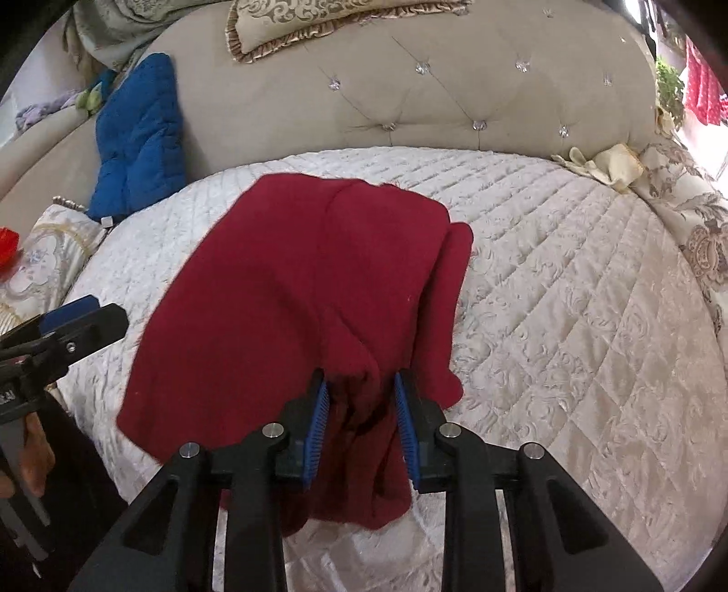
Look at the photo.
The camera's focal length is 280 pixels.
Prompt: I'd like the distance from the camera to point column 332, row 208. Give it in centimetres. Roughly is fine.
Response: about 17cm

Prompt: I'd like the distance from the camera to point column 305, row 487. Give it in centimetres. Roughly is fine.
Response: about 6cm

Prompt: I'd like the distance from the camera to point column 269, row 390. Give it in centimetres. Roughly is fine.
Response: about 12cm

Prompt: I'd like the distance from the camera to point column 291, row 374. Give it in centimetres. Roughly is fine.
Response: about 12cm

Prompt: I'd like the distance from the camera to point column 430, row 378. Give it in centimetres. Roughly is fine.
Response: about 13cm

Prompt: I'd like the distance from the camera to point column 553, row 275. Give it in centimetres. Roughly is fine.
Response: about 19cm

